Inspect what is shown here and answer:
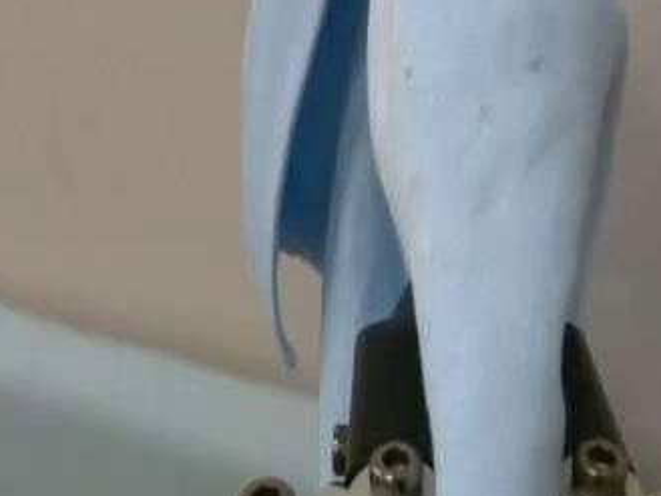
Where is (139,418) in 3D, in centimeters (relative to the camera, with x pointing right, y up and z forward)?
(-23.9, -16.3, 83.8)

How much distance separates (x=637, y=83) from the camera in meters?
0.49

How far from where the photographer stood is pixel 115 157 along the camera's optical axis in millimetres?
771

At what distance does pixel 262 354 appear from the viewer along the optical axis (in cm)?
76.2

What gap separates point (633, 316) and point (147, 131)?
518mm

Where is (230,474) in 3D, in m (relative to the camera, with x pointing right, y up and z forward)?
(-0.119, -0.204, 0.782)

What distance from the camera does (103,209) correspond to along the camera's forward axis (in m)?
0.81

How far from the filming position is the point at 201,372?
2.683 ft

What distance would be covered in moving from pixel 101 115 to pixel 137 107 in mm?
54

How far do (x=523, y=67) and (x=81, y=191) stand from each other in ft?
2.56

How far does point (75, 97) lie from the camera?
771mm

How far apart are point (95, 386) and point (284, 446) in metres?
0.28

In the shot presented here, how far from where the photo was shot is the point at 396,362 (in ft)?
0.40

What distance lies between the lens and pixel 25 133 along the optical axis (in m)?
0.83

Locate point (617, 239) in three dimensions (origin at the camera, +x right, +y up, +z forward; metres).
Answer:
(0.243, 0.006, 0.532)

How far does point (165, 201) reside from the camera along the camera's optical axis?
2.477ft
